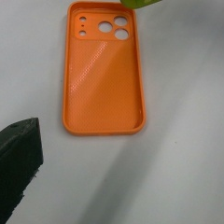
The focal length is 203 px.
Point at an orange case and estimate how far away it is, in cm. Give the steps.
Position in the image: (103, 75)
Endpoints: (64, 68), (140, 68)
Span in the image = 140 - 64 = 76 px
True span ~ 7.6 cm
Depth = focal length * true span / span in the image = 203 * 7.6 / 76 = 20.3 cm
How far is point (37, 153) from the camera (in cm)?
8.2
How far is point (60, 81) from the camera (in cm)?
20.2
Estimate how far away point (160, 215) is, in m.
0.167
